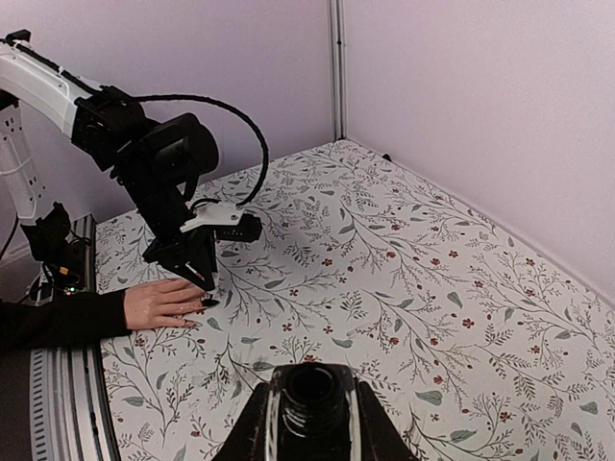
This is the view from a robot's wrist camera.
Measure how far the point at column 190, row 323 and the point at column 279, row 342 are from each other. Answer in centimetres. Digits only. 13.0
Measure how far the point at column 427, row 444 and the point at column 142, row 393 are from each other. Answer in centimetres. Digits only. 34.3
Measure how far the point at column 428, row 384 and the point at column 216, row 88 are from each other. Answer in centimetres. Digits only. 74.0
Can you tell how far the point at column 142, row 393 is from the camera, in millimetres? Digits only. 344
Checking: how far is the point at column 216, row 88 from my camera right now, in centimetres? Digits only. 72.0
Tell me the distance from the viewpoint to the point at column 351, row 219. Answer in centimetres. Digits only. 60.4
